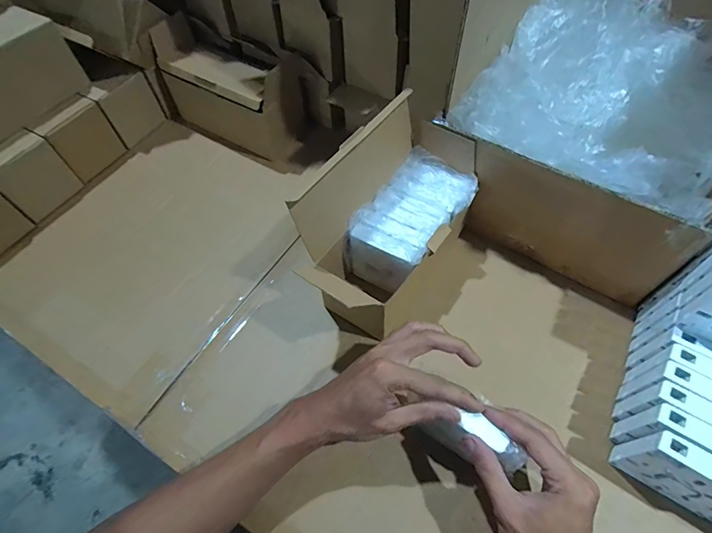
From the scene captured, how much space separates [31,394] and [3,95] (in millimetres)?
1016

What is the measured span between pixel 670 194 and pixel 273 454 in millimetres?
474

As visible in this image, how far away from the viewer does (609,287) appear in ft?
1.62

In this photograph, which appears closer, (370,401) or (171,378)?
(370,401)

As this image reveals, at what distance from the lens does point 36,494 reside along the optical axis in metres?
1.03

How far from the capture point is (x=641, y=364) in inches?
16.87

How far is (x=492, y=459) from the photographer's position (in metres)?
0.33

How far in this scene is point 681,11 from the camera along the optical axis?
1.653 feet

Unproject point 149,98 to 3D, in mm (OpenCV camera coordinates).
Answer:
(-347, -283, 675)

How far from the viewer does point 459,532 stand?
1.238ft

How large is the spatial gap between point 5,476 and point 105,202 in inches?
37.67

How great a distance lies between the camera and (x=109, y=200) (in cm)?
61.4

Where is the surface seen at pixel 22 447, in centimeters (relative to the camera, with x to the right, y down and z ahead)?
(-91.3, 49.5, 109.7)

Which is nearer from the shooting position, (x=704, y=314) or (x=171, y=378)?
(x=704, y=314)

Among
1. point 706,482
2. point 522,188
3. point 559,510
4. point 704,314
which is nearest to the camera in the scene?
point 559,510

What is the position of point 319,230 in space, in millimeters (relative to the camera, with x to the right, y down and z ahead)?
(-39, -39, 429)

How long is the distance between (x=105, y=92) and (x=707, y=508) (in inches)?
35.04

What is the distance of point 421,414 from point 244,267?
319mm

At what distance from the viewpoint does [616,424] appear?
417 millimetres

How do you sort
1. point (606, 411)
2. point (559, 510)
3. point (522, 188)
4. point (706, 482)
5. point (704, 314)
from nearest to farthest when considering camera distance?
point (559, 510), point (706, 482), point (704, 314), point (606, 411), point (522, 188)

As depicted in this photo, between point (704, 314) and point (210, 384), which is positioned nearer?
point (704, 314)

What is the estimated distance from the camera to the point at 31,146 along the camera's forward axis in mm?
553

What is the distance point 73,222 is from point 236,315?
1.007ft
